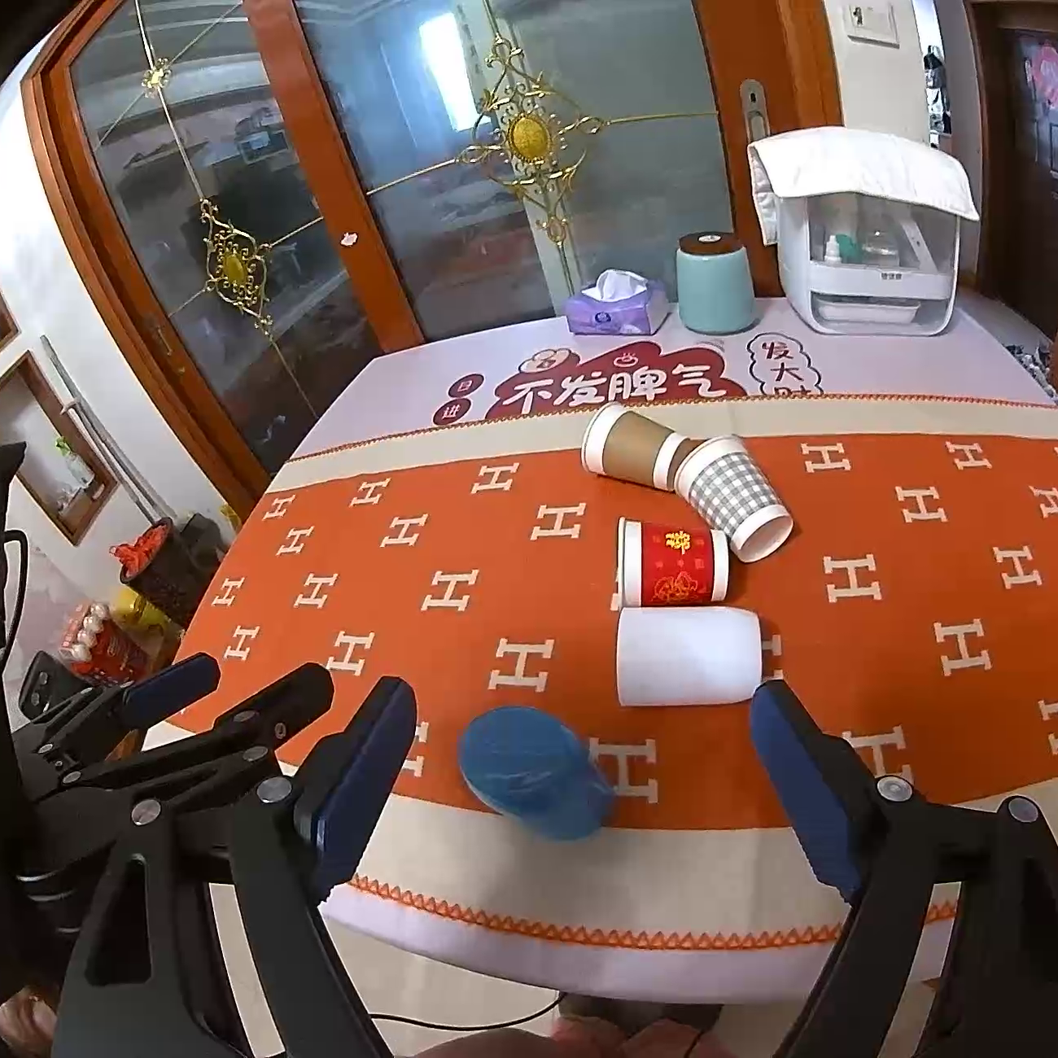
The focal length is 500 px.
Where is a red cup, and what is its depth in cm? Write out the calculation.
Location: (662, 563)
Endpoints: (617, 562), (727, 562)
Apparent size = 727 - 617 = 110 px
True size ≈ 7.9 cm
Depth = focal length · true size / apparent size = 500 · 7.9 / 110 = 35.9 cm
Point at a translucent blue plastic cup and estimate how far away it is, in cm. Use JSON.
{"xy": [522, 762], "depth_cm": 23.3}
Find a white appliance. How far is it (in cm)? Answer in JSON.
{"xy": [861, 211], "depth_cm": 46.7}
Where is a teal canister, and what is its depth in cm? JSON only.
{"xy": [716, 295], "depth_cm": 60.7}
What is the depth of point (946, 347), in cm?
54.6
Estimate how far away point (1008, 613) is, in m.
0.30
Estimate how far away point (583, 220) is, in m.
0.71
